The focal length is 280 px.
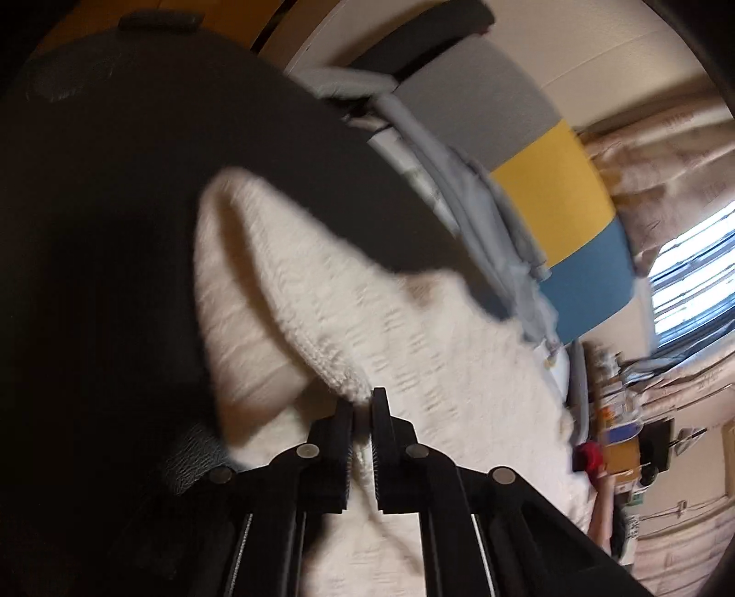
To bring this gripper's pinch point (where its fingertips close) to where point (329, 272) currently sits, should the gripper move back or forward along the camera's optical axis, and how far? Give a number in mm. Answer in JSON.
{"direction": "forward", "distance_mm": 38}

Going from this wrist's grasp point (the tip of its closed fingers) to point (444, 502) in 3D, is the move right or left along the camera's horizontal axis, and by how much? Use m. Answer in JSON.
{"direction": "right", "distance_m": 0.020}

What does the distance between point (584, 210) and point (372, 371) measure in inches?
37.64

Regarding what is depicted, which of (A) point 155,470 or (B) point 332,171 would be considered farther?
(B) point 332,171

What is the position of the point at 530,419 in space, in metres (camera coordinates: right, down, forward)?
(0.202, 0.119, 0.280)

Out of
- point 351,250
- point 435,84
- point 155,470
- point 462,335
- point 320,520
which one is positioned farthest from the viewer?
point 435,84

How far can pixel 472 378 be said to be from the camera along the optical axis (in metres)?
0.224

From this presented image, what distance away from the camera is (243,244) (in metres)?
0.129

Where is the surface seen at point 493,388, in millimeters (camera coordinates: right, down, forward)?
(126, 65, 243)

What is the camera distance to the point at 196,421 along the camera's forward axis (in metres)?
0.102

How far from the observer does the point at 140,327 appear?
97 mm

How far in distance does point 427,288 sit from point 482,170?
24.91 inches

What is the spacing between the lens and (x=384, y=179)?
27.0 centimetres

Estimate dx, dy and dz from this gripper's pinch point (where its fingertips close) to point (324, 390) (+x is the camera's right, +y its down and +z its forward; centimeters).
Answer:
(-1.8, 0.0, 0.7)

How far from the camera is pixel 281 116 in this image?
0.208 metres

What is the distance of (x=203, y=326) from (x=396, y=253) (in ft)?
0.536

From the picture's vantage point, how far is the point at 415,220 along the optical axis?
0.278 meters

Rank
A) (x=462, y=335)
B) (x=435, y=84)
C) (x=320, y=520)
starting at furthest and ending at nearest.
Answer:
(x=435, y=84), (x=462, y=335), (x=320, y=520)

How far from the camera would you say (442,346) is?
0.211m

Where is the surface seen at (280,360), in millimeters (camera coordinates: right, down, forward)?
(-38, 19, 128)

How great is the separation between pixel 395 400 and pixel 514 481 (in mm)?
106

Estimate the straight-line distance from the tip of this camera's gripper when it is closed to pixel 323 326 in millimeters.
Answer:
40

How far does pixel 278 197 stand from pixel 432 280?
0.142 meters

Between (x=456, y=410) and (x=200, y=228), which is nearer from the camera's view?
(x=200, y=228)

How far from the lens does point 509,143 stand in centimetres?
62.4

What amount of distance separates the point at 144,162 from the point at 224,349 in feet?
0.430

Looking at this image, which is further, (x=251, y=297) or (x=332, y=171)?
(x=332, y=171)
